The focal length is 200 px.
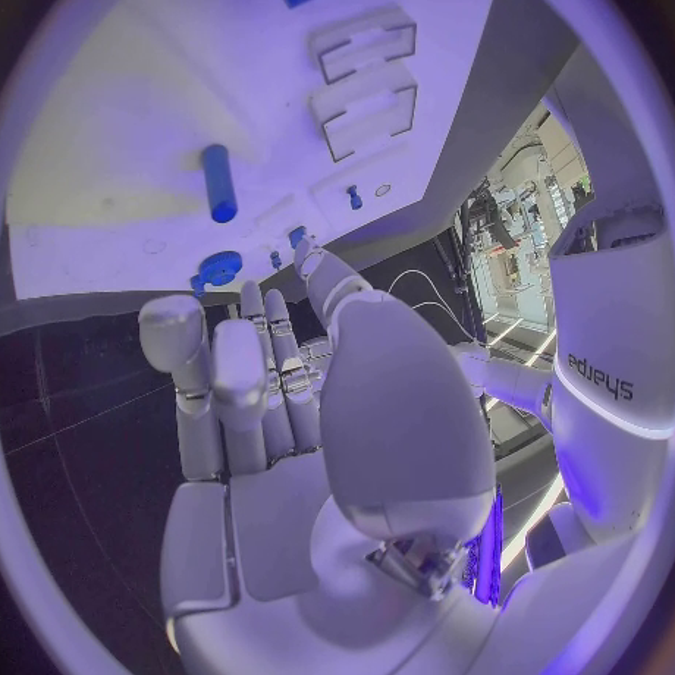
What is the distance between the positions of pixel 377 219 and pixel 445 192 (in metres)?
0.142

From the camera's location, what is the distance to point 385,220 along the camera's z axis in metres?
0.342

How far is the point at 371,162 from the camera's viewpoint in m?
0.167

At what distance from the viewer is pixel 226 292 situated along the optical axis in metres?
0.362

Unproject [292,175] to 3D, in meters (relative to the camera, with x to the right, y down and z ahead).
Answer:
(-0.040, -0.117, 0.152)

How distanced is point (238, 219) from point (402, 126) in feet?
0.551

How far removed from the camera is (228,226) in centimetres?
17.7

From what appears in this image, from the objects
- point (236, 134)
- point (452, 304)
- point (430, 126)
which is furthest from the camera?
point (452, 304)

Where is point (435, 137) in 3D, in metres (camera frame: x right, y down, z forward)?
(0.104, -0.168, 0.152)

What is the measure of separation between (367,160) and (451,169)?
16.5cm

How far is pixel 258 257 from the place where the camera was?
283mm

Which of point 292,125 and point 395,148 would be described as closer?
point 292,125

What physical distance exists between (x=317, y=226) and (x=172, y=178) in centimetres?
19.8

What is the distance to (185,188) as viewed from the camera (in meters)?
0.098

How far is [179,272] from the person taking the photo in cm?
19.9

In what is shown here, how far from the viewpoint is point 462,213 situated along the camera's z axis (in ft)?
1.841

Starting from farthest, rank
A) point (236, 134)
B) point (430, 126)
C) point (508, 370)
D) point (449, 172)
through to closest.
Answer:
point (508, 370), point (449, 172), point (430, 126), point (236, 134)

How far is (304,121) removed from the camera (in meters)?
0.104

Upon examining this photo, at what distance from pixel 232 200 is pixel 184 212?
75mm

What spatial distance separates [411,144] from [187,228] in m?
0.230

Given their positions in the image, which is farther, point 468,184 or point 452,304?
point 452,304

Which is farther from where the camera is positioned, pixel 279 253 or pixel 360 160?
pixel 279 253

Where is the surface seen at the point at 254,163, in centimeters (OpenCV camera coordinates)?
(-6.3, -10.6, 12.0)
